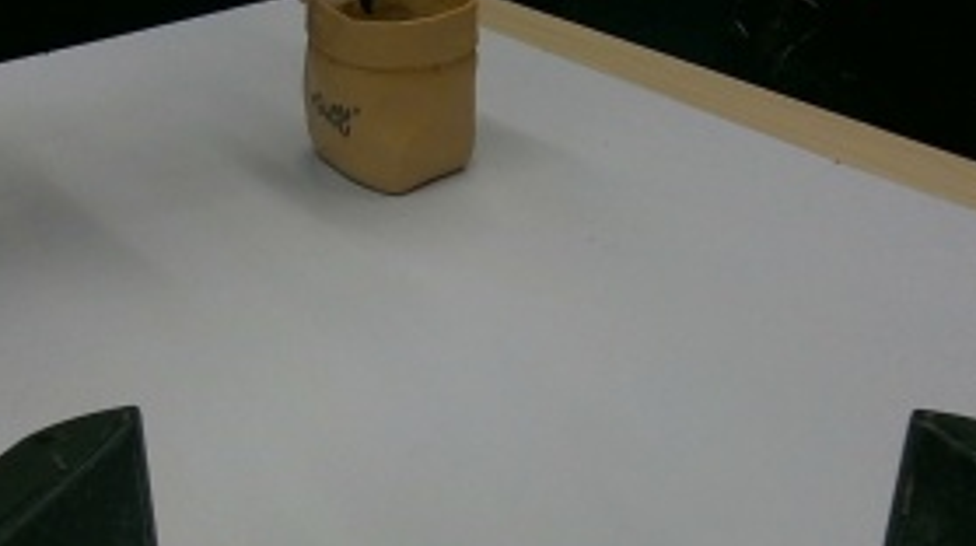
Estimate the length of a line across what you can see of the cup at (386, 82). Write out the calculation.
Physical span ≈ 7.8 cm
Edge pixels: (302, 82), (474, 82)
Span in pixels = 474 − 302 = 172 px
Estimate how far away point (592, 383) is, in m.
0.26
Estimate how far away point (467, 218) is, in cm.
33.4
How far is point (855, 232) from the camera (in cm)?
32.4
